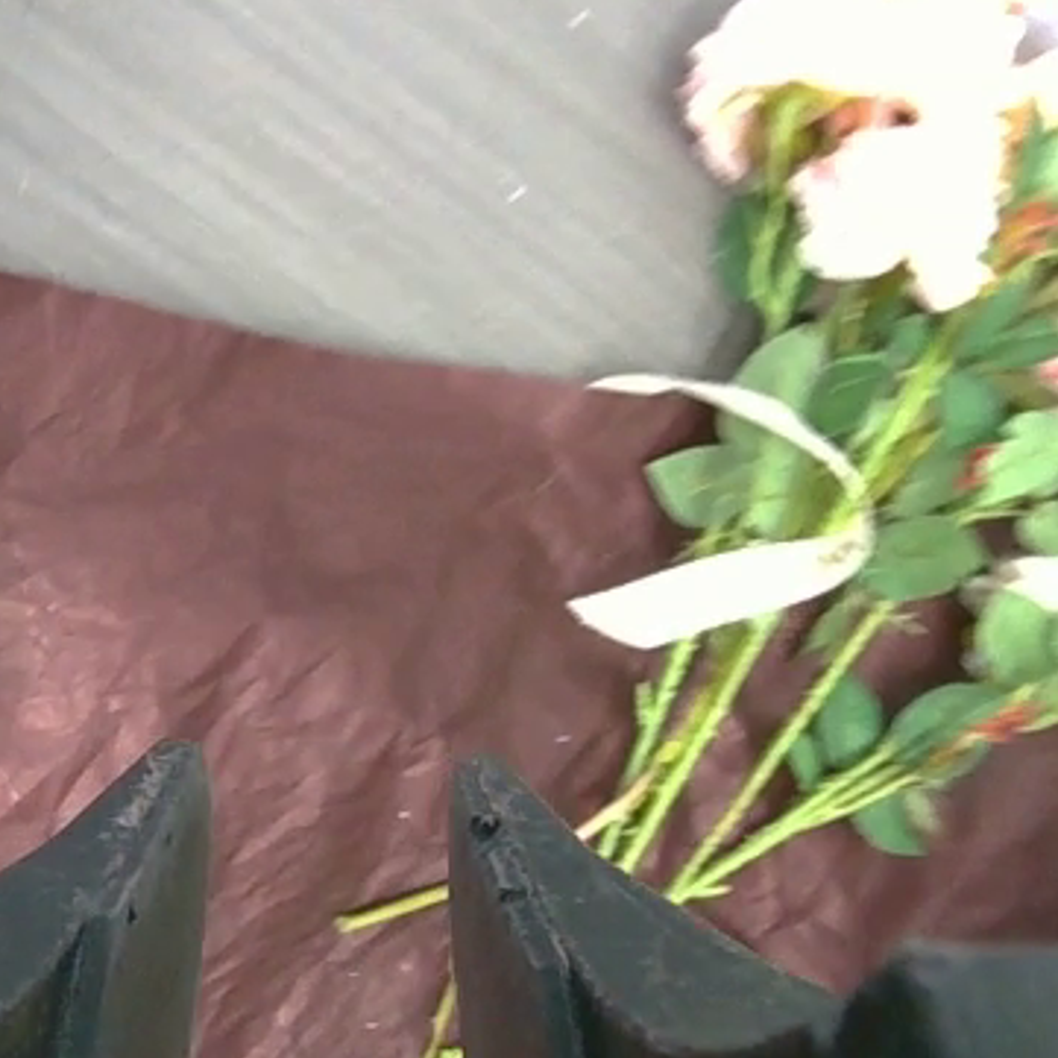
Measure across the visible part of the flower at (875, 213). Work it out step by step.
Actual size ≈ 6.9 cm
Edges: (801, 213), (997, 213)
Size in pixels = 997 − 801 = 196 px
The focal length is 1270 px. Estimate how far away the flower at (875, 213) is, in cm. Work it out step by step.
Distance from the camera = focal length × actual size / size in pixels = 1270 × 6.9 / 196 = 44.7 cm
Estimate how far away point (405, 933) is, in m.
0.43
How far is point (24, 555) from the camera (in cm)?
34.9
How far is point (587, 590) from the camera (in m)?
0.46
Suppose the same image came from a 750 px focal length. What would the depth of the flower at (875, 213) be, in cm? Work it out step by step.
Distance from the camera = focal length × actual size / size in pixels = 750 × 6.9 / 196 = 26.4 cm
